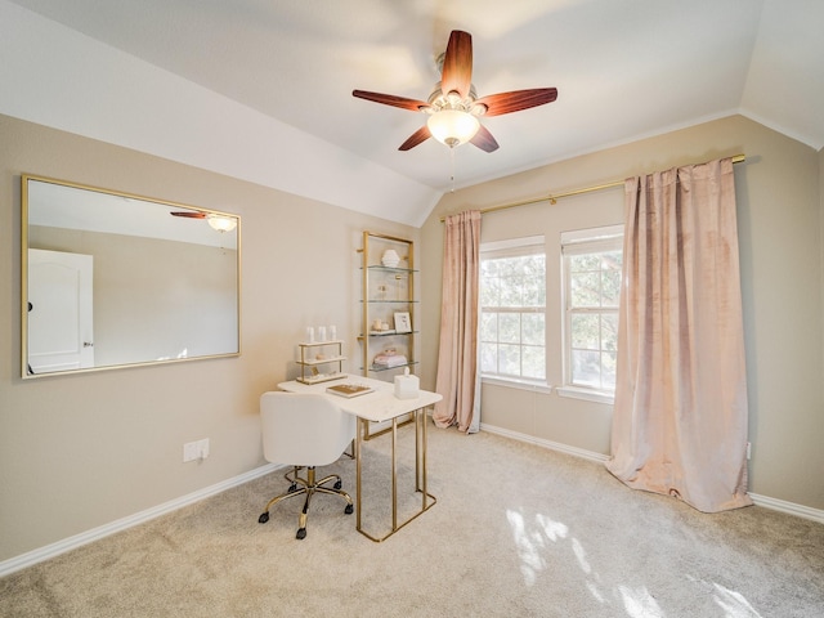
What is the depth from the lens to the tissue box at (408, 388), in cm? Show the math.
Edges: (394, 386), (419, 386)
True span across the view: about 17.6 cm
Span in pixels = 419 - 394 = 25 px
Focal length: about 330 px
Depth = focal length * true span / span in pixels = 330 * 17.6 / 25 = 232.3 cm
